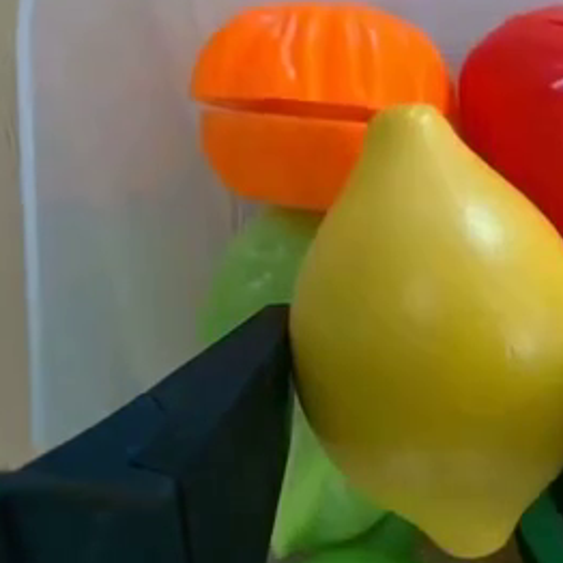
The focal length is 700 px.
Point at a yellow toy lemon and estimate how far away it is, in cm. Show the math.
Location: (441, 306)
Edges: (338, 464), (532, 207)
Span in pixels = √((532 − 338)² + (464 − 207)²) = 322 px
True span ≈ 4.2 cm
Distance = focal length × true span / span in pixels = 700 × 4.2 / 322 = 9.1 cm
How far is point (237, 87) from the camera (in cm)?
13.1
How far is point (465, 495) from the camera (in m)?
0.09
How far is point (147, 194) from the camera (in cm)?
17.6
